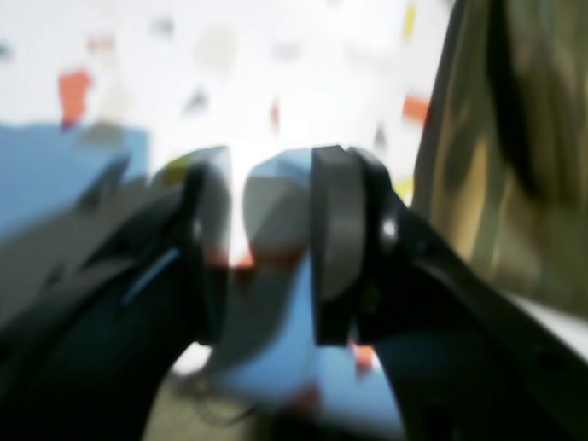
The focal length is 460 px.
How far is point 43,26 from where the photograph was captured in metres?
0.134

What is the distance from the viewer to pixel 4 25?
13.2cm

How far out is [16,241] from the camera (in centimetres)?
13.0

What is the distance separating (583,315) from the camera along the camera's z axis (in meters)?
0.160

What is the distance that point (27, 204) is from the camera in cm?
13.1

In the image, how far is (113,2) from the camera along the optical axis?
13.9 cm

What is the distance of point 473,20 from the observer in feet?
0.527

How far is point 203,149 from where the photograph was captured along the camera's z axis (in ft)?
0.463
